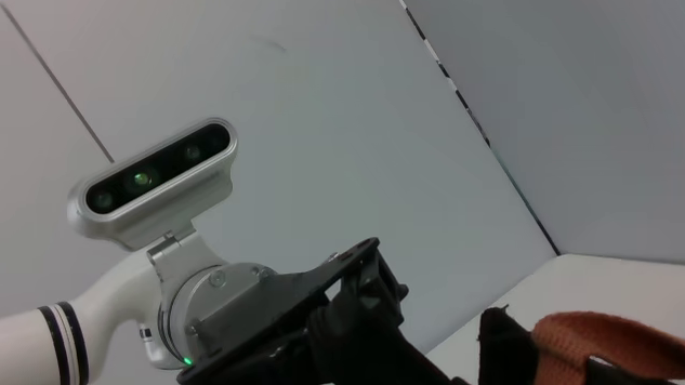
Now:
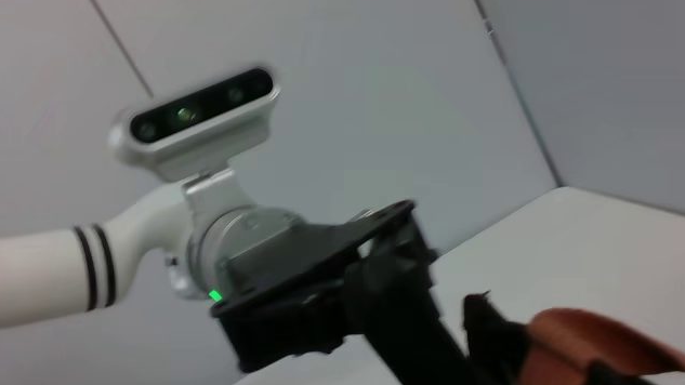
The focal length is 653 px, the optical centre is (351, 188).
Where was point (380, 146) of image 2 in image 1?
[372, 229]
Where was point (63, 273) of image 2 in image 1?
[32, 355]
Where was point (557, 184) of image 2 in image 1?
[556, 253]
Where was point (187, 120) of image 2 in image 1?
[145, 185]
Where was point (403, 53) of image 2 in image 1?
[386, 137]
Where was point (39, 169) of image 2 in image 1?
[32, 280]
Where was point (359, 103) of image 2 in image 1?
[348, 188]
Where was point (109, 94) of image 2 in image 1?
hidden
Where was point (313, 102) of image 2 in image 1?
[302, 191]
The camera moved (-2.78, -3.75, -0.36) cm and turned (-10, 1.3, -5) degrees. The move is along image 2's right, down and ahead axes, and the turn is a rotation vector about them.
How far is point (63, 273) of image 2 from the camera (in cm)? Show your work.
Same point in image 1: (32, 355)
Lens distortion: small
With the camera's turn undone = (32, 355) rotated by (10, -1.3, 5) degrees = (13, 211)
Shift in y = 211 - 273 = -62 px
Pixels from centre = 211 - 188 = 23 px
Depth = (focal length * move down - pixels from centre * move ahead) / shift = (653 * (-3.75) - 23 * (-0.36)) / (-62) = (-2448.75 - (-8.28)) / (-62) = -2440.47 / (-62) = 39.4 cm
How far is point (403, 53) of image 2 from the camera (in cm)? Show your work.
Same point in image 1: (386, 137)
Lens distortion: small
With the camera's turn undone = (386, 137) rotated by (10, -1.3, 5) degrees = (381, 23)
Shift in y = 23 - 53 = -30 px
Pixels from centre = 23 - 188 = -165 px
Depth = (focal length * move down - pixels from centre * move ahead) / shift = (653 * (-3.75) - (-165) * (-0.36)) / (-30) = (-2448.75 - 59.4) / (-30) = -2508.15 / (-30) = 83.6 cm
